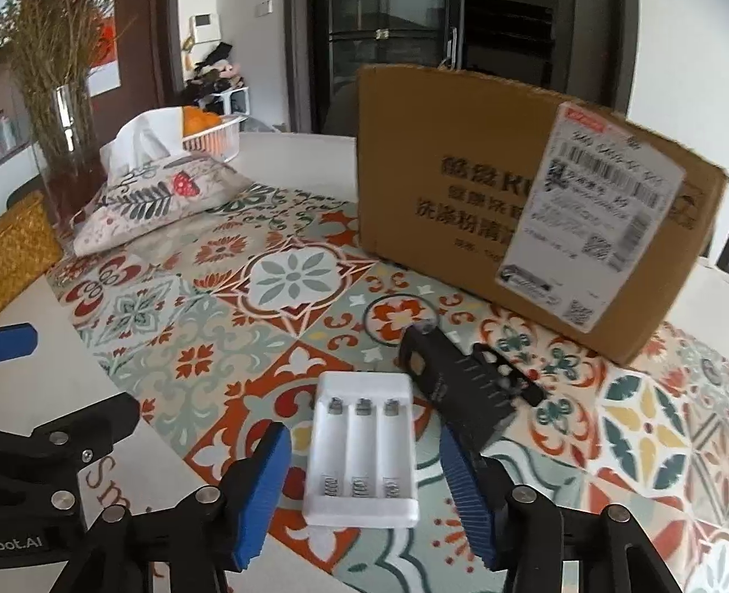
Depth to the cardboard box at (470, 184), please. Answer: It's about 0.193 m away.
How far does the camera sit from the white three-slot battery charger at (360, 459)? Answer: Depth: 0.139 m.
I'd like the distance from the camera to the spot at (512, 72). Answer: It's about 2.464 m away.
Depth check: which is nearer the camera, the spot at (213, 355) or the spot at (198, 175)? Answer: The spot at (213, 355) is closer.
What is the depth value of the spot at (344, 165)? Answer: Approximately 0.484 m.
